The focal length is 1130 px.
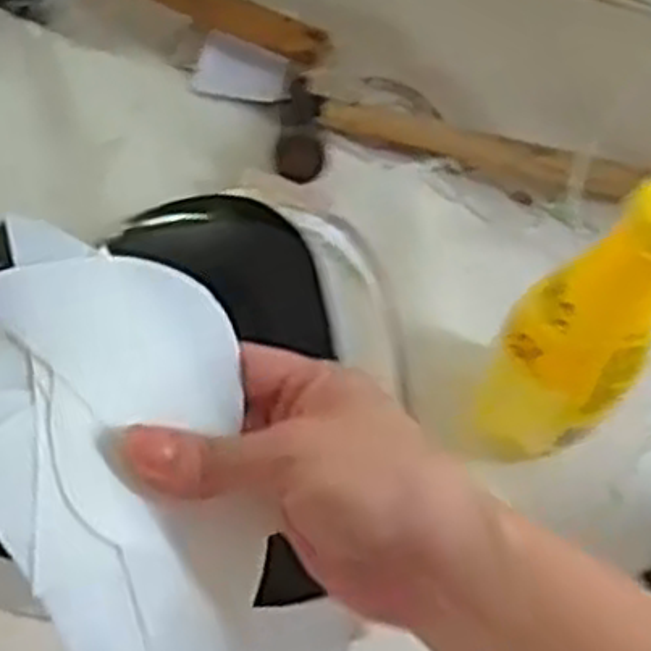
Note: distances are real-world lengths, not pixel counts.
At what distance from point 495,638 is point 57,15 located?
553 millimetres

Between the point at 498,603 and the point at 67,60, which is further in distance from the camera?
the point at 67,60

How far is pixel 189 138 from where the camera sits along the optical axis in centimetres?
68.2

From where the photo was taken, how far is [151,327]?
0.407 metres

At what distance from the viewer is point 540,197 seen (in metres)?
0.732

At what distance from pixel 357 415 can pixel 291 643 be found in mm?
202

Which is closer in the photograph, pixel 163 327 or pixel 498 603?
pixel 498 603

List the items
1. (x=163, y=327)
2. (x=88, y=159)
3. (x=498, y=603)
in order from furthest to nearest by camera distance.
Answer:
1. (x=88, y=159)
2. (x=163, y=327)
3. (x=498, y=603)

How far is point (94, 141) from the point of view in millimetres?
668

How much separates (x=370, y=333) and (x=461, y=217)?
0.403ft

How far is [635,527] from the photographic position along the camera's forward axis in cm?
62.0

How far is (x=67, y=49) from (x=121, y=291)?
0.356 m

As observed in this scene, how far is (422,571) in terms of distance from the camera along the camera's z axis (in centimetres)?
37.8

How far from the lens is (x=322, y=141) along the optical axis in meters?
0.690

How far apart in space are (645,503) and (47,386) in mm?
356

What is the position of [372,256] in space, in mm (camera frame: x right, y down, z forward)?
(27, -41, 659)

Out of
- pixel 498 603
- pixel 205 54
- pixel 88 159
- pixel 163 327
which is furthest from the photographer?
pixel 205 54

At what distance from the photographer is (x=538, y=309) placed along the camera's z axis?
1.733ft

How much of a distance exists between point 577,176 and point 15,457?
43.2cm

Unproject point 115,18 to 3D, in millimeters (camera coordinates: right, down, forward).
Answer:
(-146, -213, 761)

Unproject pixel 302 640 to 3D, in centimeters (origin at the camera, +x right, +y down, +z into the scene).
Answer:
(-1.1, 14.5, 55.0)

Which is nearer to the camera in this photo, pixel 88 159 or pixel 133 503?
pixel 133 503

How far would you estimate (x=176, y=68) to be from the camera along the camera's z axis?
0.721 m
